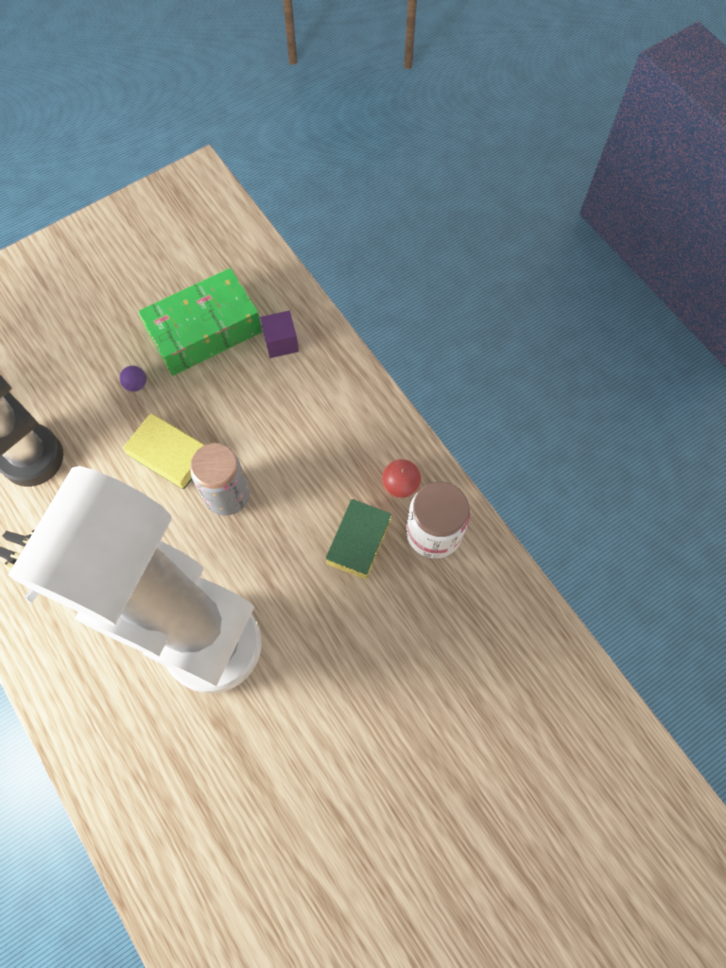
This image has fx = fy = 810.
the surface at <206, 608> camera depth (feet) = 3
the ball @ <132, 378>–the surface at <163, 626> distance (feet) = 2
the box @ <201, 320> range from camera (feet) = 4
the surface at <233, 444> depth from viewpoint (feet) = 4
